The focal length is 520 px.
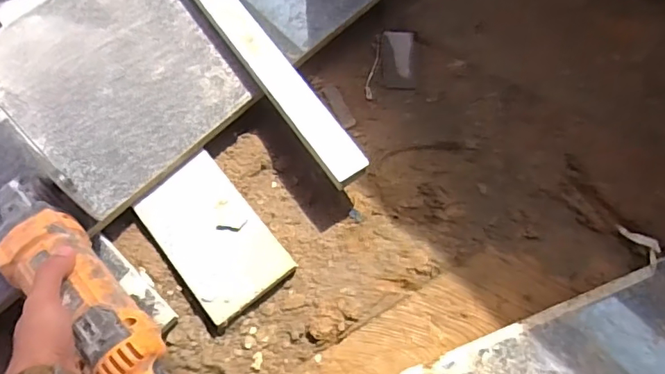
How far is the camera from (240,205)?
58.0 centimetres

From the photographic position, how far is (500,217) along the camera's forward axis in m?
0.59

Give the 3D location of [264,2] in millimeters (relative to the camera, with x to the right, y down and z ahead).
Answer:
(-84, -228, 647)

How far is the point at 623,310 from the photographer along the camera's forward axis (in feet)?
1.78

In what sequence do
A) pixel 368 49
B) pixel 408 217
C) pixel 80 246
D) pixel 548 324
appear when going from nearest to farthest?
1. pixel 80 246
2. pixel 548 324
3. pixel 408 217
4. pixel 368 49

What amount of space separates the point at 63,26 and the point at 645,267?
2.385ft

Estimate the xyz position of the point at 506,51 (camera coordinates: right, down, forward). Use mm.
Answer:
(227, -176, 681)

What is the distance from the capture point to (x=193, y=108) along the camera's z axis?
60.2cm

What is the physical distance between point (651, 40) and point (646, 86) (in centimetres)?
8.5

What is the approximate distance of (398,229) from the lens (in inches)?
23.18

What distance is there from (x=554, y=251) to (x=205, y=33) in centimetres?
48.7

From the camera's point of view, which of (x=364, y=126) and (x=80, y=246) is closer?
(x=80, y=246)

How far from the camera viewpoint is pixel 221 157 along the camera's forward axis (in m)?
0.62

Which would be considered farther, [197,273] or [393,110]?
[393,110]

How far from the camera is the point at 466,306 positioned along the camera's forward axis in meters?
0.56

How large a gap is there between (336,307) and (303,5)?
37.1cm

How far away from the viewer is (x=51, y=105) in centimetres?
59.9

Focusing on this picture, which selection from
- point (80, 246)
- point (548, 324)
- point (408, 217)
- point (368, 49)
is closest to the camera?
point (80, 246)

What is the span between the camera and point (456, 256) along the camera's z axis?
22.47 inches

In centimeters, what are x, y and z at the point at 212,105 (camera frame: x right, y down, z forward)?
(-13.8, -9.4, 60.3)

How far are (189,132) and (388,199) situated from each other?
0.24m

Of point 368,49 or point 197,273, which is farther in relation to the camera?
point 368,49
